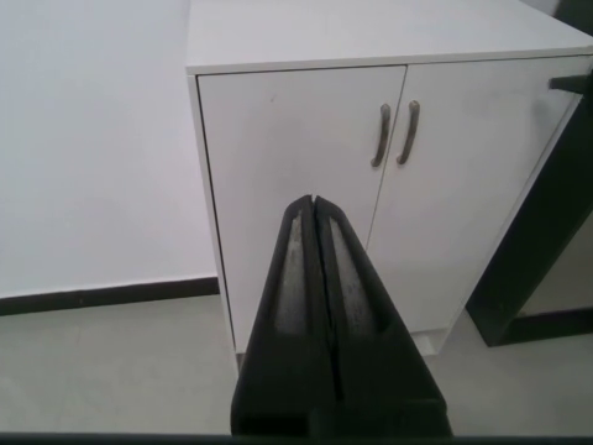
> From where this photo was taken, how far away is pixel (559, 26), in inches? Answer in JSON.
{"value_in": 24.0}
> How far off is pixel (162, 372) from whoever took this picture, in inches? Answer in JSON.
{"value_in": 42.0}
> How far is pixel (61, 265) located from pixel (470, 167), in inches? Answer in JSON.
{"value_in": 40.0}
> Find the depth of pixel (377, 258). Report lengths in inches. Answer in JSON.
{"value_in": 31.0}
